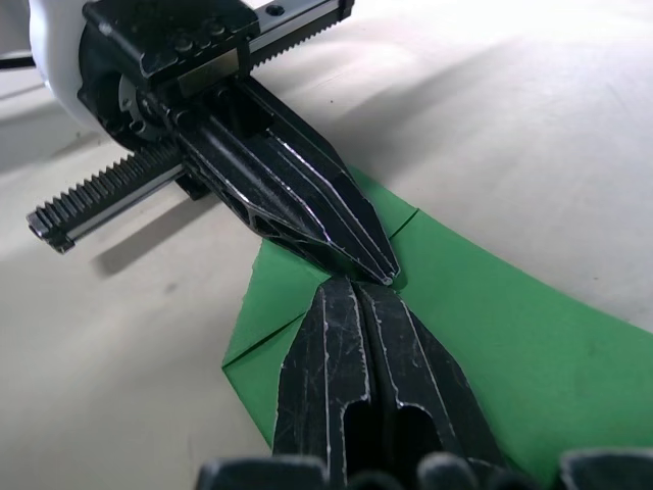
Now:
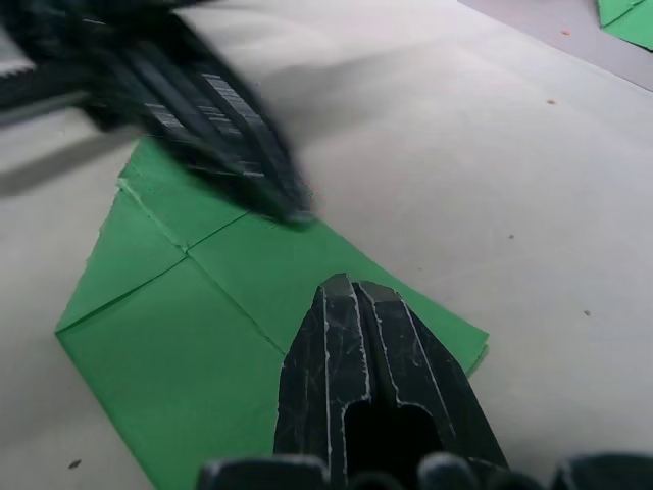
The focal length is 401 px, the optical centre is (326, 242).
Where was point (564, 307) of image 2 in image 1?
out of view
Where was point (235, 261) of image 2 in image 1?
hidden
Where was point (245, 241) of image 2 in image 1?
hidden
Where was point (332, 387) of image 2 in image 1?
on the gripper
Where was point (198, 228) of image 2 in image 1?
hidden
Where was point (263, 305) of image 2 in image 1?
hidden
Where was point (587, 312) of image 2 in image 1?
out of view
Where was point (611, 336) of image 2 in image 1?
out of view
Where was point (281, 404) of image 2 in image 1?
on the gripper
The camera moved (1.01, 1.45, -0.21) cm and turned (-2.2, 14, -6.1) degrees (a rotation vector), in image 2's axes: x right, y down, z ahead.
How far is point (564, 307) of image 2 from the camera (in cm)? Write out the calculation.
Same point in image 1: out of view, so can't triangulate
Estimated depth ≈ 10.0 cm
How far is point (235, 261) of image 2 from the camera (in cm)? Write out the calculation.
Same point in image 1: hidden, so can't triangulate
Estimated depth ≈ 10.8 cm
